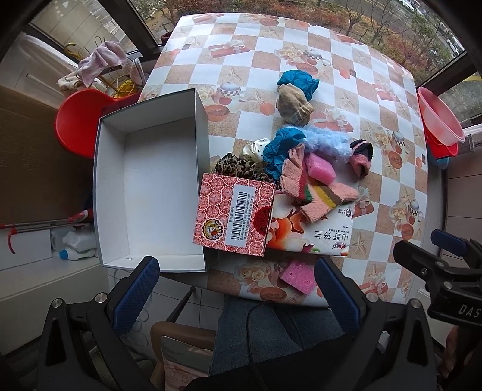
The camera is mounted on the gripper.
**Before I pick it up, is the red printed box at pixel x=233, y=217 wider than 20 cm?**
no

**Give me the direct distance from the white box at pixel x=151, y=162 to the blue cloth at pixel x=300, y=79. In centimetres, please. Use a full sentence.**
The actual distance between the white box at pixel x=151, y=162 and the blue cloth at pixel x=300, y=79 is close to 33.9 cm.

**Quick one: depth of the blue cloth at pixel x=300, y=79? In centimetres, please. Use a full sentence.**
In camera coordinates, the blue cloth at pixel x=300, y=79 has a depth of 27.6 cm.

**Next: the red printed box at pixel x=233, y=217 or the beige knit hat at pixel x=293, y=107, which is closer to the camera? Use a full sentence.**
For the red printed box at pixel x=233, y=217 versus the beige knit hat at pixel x=293, y=107, closer to the camera is the red printed box.

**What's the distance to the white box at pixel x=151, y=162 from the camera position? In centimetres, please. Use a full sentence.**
The z-distance from the camera to the white box at pixel x=151, y=162 is 34.5 cm.

